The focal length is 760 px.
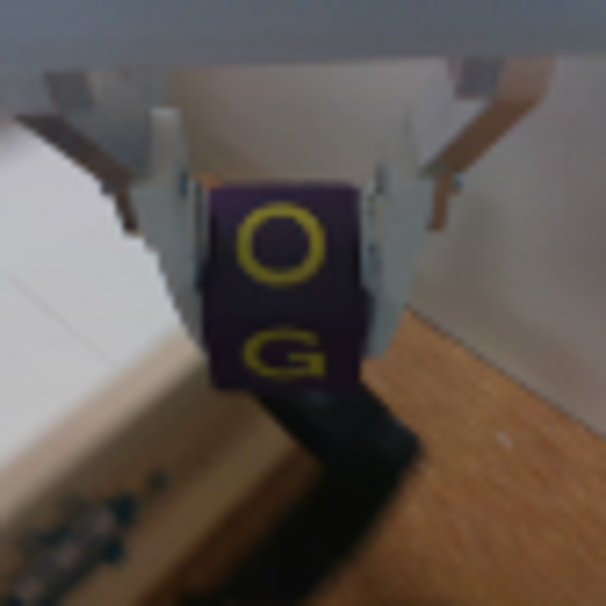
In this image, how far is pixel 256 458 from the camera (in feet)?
1.02

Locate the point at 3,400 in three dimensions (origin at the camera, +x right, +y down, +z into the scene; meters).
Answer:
(-0.098, 0.031, 0.245)

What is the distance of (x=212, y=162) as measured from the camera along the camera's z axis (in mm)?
603

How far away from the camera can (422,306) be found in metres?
0.48

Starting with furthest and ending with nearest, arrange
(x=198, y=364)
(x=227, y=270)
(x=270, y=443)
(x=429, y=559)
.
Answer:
(x=429, y=559), (x=270, y=443), (x=198, y=364), (x=227, y=270)

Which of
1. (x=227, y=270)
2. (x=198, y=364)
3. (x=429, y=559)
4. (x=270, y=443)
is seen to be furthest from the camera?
(x=429, y=559)

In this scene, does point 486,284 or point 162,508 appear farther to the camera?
point 486,284

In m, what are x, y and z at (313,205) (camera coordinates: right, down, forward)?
(0.001, -0.025, 0.193)

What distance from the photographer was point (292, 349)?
19.4cm

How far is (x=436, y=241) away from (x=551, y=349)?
3.41 inches

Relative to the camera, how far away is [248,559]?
9.81 inches

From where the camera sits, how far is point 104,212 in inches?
11.52

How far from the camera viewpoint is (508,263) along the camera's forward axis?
0.39 metres

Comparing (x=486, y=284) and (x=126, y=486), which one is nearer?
(x=126, y=486)

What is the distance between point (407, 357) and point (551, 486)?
11.1cm

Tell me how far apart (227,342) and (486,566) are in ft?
0.91

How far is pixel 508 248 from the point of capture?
381mm

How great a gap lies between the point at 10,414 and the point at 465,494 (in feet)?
0.88

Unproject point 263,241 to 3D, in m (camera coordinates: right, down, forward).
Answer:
(-0.012, -0.016, 0.188)

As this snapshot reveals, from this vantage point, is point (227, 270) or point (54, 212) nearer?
point (227, 270)

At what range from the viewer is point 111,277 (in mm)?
276

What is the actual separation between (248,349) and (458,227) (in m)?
0.23

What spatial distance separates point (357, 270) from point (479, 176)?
0.631ft
